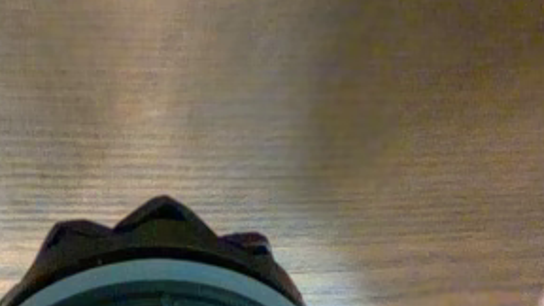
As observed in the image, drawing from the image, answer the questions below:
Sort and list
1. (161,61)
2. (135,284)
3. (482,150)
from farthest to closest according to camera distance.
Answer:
(482,150)
(161,61)
(135,284)

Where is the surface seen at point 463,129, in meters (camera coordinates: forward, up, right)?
(0.144, 0.005, 0.041)

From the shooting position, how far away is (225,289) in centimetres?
7.7

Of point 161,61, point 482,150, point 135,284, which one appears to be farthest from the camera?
point 482,150

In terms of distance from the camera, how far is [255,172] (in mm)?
138

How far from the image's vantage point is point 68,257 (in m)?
0.080

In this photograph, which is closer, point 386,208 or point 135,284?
point 135,284

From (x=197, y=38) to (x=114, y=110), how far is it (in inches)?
0.91

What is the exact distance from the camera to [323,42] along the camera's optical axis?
131 millimetres

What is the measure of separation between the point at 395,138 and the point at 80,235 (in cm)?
7.8

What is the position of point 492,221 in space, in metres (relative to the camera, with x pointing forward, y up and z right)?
(0.154, -0.016, 0.050)

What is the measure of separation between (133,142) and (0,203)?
3.3 cm

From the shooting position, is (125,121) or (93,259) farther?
(125,121)

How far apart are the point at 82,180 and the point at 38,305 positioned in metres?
0.060

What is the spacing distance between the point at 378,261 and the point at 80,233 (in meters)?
0.083

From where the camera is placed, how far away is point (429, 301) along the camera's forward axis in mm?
159

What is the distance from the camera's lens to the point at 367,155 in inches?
5.60

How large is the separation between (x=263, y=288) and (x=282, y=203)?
0.203 ft

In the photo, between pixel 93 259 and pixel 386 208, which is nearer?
pixel 93 259

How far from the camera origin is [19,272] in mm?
135

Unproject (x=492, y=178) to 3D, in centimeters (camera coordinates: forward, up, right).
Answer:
(15.0, -0.6, 4.9)

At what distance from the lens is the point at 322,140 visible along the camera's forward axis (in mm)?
139

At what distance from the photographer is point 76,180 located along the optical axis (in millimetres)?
130
